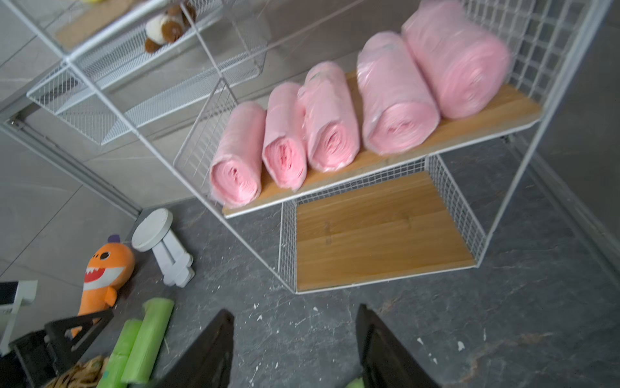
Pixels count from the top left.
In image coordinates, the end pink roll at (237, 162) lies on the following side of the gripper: left.
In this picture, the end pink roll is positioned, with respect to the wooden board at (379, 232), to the left.
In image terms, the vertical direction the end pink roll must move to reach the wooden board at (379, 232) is down.
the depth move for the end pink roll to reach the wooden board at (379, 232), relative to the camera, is farther
